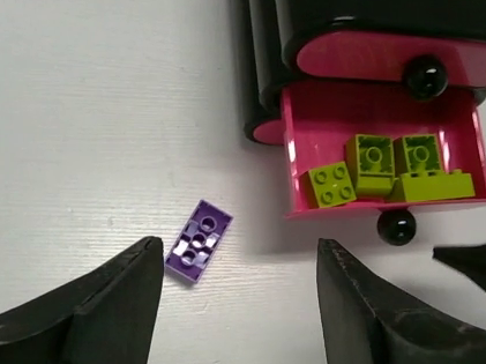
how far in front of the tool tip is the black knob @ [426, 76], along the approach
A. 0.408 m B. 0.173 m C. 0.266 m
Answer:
B
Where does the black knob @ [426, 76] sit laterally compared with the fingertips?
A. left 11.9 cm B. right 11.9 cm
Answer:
B
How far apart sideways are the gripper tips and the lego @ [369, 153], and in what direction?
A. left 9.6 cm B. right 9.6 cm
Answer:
B
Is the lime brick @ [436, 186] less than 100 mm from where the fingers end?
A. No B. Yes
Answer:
A
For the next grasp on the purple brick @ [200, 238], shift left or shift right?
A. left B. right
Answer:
A
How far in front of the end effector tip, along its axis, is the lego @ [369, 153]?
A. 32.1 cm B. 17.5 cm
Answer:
B
